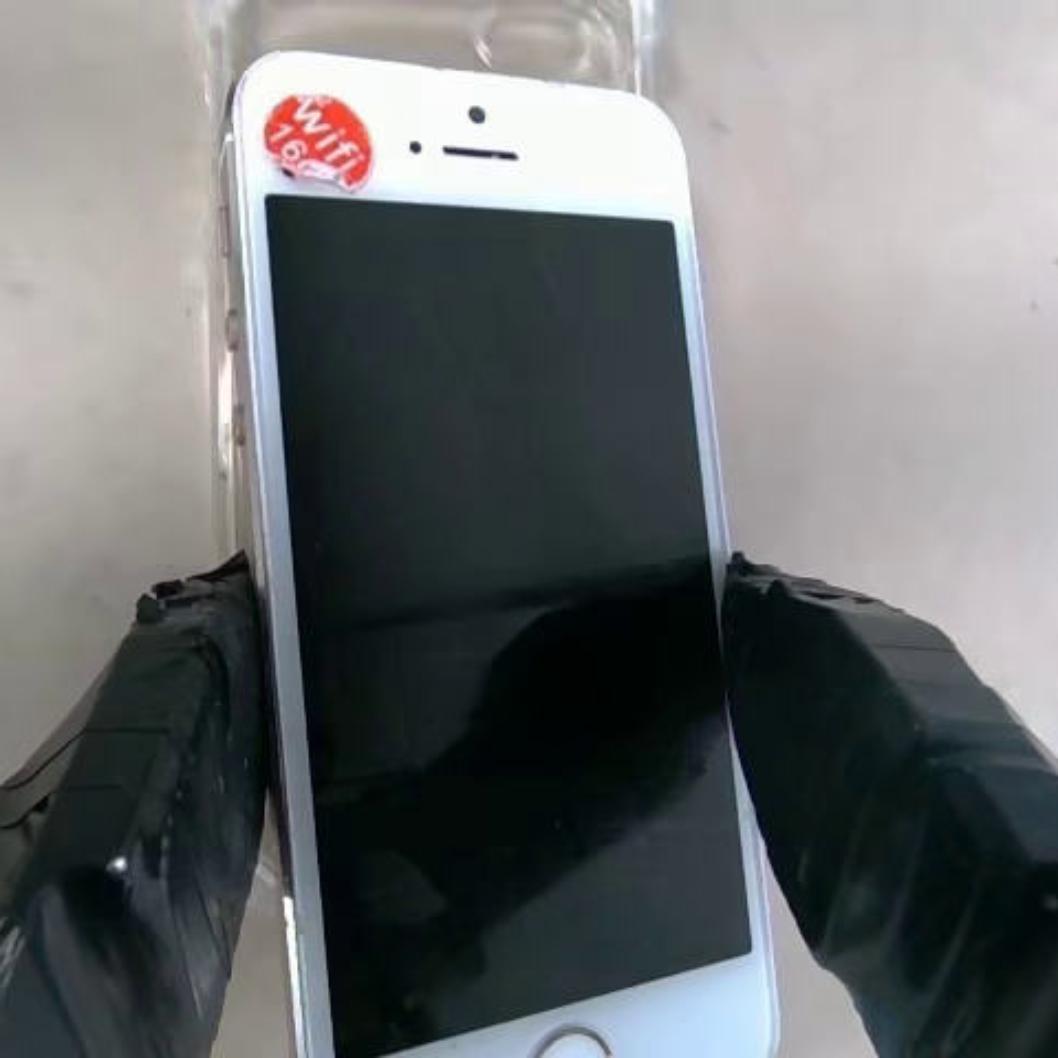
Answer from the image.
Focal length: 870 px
Q: Tell me the distance from the viewpoint to the red sticker at x=316, y=137.
A: The depth is 3.6 inches.
Q: How far should the jaws open to grab the red sticker at x=316, y=137?
A: 0.4 inches or so.
Q: What's the z-distance of the white smartphone at x=525, y=865 from the camera?
A: Estimated at 3.5 inches.
